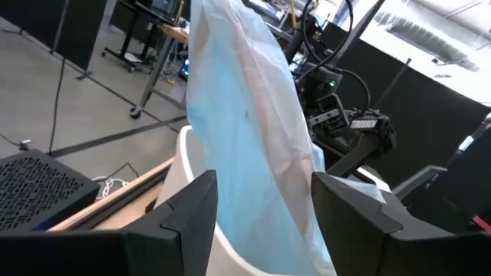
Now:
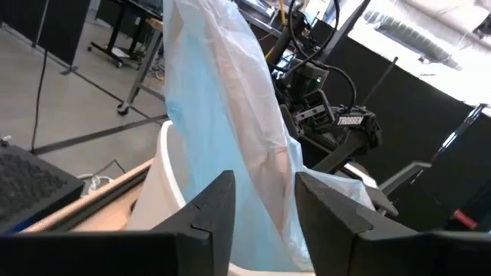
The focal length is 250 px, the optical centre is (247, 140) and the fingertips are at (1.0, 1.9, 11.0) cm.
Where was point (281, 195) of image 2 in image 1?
[303, 200]
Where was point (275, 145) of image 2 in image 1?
[301, 152]
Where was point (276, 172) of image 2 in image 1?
[300, 178]
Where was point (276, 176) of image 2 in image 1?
[300, 182]
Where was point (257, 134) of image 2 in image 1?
[283, 142]
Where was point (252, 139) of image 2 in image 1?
[278, 146]
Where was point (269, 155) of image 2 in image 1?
[294, 161]
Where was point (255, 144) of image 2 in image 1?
[281, 151]
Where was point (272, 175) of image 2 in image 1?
[296, 180]
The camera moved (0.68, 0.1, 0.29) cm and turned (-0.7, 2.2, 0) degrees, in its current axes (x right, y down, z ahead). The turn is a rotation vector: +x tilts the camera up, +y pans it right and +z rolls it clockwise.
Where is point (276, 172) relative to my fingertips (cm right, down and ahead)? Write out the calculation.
Same point in image 1: (300, 178)
Lens distortion: small
Without the rotation = (300, 178) rotated by (0.7, -2.2, 0) degrees = (290, 175)
Shift in x = 290 - 276 = 14 px
Pixels from centre = 290 - 247 = 43 px
Depth = (focal length * move right - pixels from centre * move ahead) / shift = (250 * 0.68 - 43 * 0.29) / 14 = (170 - 12.47) / 14 = 157.53 / 14 = 11.3 cm
Right of the camera = (x - centre x) * depth / focal length = (276 - 247) * 11.3 / 250 = 1.3 cm
Down from the camera = (y - centre y) * depth / focal length = (172 - 140) * 11.3 / 250 = 1.4 cm
From the fingertips = (right, down, depth) - fingertips = (1.3, 1.4, 11.3) - (1.0, 1.9, 11.0) = (0.3, -0.5, 0.3) cm
Between the fingers? yes
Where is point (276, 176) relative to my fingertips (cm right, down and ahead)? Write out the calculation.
Same point in image 1: (300, 182)
Lens distortion: small
Without the rotation = (300, 182) rotated by (0.7, -2.2, 0) degrees = (290, 179)
Shift in x = 290 - 276 = 14 px
Pixels from centre = 290 - 247 = 43 px
Depth = (focal length * move right - pixels from centre * move ahead) / shift = (250 * 0.68 - 43 * 0.29) / 14 = (170 - 12.47) / 14 = 157.53 / 14 = 11.3 cm
Right of the camera = (x - centre x) * depth / focal length = (276 - 247) * 11.3 / 250 = 1.3 cm
Down from the camera = (y - centre y) * depth / focal length = (176 - 140) * 11.3 / 250 = 1.6 cm
From the fingertips = (right, down, depth) - fingertips = (1.3, 1.6, 11.3) - (1.0, 1.9, 11.0) = (0.3, -0.3, 0.3) cm
Between the fingers? yes
